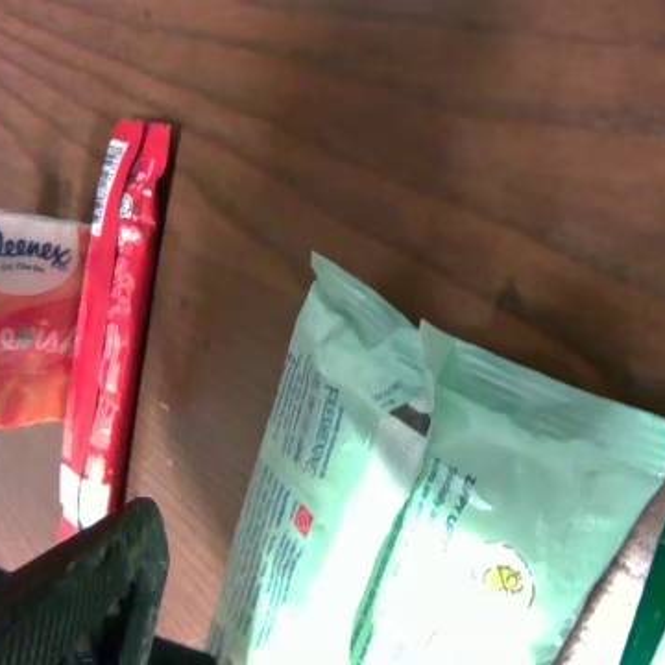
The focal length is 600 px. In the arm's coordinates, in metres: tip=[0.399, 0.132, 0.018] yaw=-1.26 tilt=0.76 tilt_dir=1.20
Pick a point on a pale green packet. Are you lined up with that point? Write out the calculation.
Pale green packet: pixel (542, 473)
Where the gripper would land, going straight down: (444, 534)
Offset right in the picture ≈ 0.015 m
Offset up in the picture ≈ 0.012 m
Picture right, in the arm's axes = (cos(yaw), sin(yaw)) = (cos(-1.26), sin(-1.26)) = (0.306, -0.952)
Picture up, in the arm's axes = (-sin(yaw), cos(yaw)) = (0.952, 0.306)
Move = offset right · picture right + offset up · picture up = 0.015 · (0.306, -0.952) + 0.012 · (0.952, 0.306) = (0.016, -0.011) m
New position = tip + move = (0.399, 0.132) + (0.016, -0.011) = (0.415, 0.121) m
Length of the move = √(0.016² + (-0.011)²) = 0.019 m
Lined up (within 0.02 m)? 0.019 < 0.02, so yes
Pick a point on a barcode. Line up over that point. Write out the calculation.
Barcode: pixel (115, 150)
Where the gripper would land, going straight down: (444, 534)
Offset right in the picture ≈ -0.140 m
Offset up in the picture ≈ 0.097 m
Picture right, in the arm's axes = (cos(yaw), sin(yaw)) = (cos(-1.26), sin(-1.26)) = (0.306, -0.952)
Picture up, in the arm's axes = (-sin(yaw), cos(yaw)) = (0.952, 0.306)
Move = offset right · picture right + offset up · picture up = -0.140 · (0.306, -0.952) + 0.097 · (0.952, 0.306) = (0.050, 0.163) m
New position = tip + move = (0.399, 0.132) + (0.050, 0.163) = (0.449, 0.295) m
Length of the move = √(0.050² + 0.163²) = 0.170 m
Already lined up (within 0.02 m)? 0.170 ≥ 0.02, so no
